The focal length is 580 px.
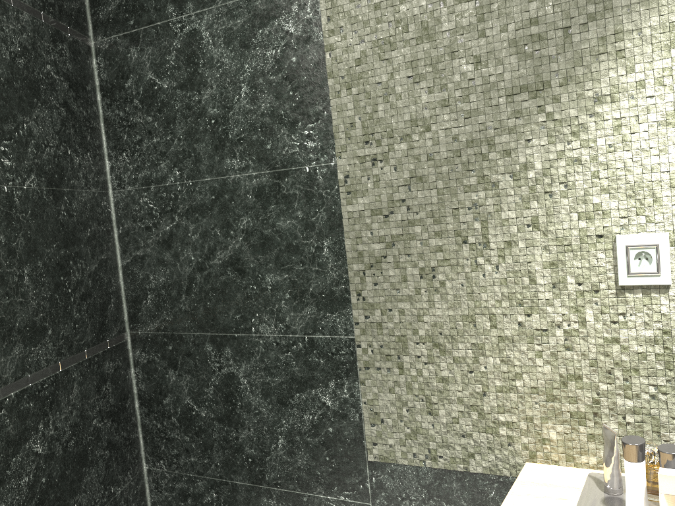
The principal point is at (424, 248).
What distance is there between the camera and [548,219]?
5.00 ft

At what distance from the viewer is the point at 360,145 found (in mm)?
1739

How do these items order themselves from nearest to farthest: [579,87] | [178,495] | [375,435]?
[579,87] < [375,435] < [178,495]

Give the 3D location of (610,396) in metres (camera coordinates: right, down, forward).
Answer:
(0.49, 0.39, 1.50)

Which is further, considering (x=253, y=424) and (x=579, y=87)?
(x=253, y=424)

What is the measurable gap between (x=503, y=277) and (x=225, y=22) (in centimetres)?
125

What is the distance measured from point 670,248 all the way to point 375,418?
3.32 feet

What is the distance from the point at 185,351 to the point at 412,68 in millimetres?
1333

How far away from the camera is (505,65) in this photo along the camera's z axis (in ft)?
5.03

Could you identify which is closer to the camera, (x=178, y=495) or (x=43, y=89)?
(x=43, y=89)

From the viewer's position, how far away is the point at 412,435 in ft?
5.79

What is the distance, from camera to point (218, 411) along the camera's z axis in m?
2.10

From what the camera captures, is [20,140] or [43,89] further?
[43,89]

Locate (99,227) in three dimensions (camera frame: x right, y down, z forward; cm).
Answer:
(-119, -8, 212)

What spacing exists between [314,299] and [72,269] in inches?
32.5

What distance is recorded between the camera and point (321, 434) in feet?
6.28

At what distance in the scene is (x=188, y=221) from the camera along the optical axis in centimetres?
207

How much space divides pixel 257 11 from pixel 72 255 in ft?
3.35

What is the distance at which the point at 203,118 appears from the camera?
1.99 meters

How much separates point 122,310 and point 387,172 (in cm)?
127

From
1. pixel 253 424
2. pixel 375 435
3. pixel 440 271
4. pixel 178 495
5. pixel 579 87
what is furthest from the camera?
pixel 178 495

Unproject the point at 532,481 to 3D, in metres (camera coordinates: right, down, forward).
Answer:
(0.28, 0.61, 1.51)

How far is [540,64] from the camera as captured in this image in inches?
58.8
